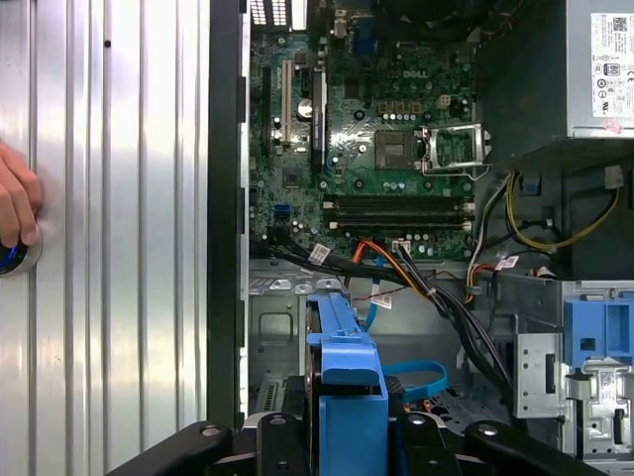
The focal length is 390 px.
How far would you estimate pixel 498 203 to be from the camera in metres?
0.433

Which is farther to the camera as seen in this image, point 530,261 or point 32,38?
point 32,38

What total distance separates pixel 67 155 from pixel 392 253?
370 mm

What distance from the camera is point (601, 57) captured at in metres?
0.287

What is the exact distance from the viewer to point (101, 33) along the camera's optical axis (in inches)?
17.10

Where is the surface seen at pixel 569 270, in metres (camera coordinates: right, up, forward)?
(0.274, -0.028, 0.419)

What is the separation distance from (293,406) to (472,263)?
33.3 centimetres

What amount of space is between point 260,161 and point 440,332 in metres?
0.275

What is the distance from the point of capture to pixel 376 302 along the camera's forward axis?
373 millimetres

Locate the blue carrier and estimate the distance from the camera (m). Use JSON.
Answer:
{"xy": [347, 381], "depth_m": 0.119}

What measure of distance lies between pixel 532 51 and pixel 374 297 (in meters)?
0.253

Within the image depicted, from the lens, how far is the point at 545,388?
27.9cm

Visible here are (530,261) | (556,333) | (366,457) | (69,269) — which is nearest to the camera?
(366,457)

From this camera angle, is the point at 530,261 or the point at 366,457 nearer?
the point at 366,457

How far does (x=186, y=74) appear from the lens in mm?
436

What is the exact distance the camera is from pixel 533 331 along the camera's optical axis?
0.314 meters

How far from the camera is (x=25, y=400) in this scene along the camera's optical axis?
0.420 metres

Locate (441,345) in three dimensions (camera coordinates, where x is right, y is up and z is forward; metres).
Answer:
(0.142, -0.114, 0.440)
